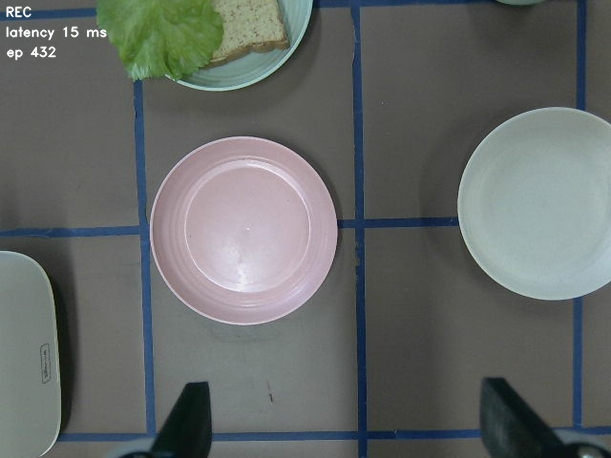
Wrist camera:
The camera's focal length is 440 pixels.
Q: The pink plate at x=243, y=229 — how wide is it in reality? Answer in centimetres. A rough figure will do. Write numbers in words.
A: Twenty centimetres.
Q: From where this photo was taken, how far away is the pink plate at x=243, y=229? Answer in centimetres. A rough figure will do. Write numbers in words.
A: Fifty centimetres.
